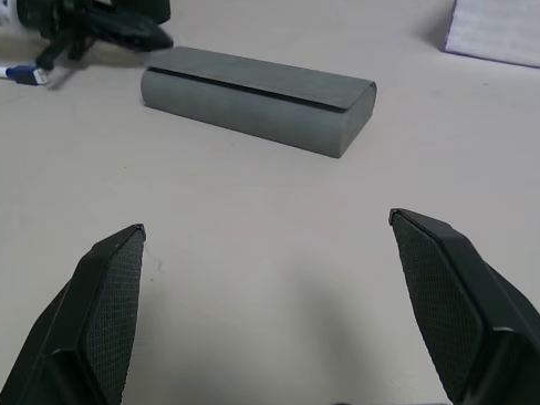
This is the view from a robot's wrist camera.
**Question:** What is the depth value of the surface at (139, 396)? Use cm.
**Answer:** Roughly 15.1 centimetres.

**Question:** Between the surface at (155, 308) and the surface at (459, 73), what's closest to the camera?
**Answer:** Closer: the surface at (155, 308)

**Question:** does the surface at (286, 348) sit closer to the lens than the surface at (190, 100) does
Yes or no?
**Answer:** Yes

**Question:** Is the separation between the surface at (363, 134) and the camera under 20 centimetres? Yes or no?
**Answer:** No

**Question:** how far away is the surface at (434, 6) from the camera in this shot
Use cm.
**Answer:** That's 44.0 centimetres.

